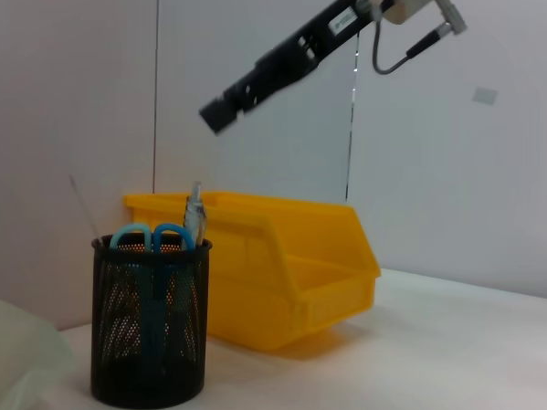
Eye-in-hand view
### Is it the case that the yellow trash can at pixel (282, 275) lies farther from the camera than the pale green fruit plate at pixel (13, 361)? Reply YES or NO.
YES

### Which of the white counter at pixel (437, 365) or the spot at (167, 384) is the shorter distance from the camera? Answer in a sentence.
In the comparison between the white counter at pixel (437, 365) and the spot at (167, 384), the closer to the camera is the spot at (167, 384).

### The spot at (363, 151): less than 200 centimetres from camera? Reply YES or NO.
YES

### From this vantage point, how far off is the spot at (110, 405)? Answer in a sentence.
The estimated depth of the spot at (110, 405) from the camera is 36.4 centimetres.

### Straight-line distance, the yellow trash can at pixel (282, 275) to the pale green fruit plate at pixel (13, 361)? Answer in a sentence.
The distance separating the yellow trash can at pixel (282, 275) and the pale green fruit plate at pixel (13, 361) is roughly 19.8 centimetres.

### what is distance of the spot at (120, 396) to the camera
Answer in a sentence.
From the look of it, the spot at (120, 396) is 36.1 centimetres from the camera.

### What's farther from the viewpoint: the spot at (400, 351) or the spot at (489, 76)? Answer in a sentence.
Of the spot at (400, 351) and the spot at (489, 76), the one sitting further away is the spot at (489, 76).

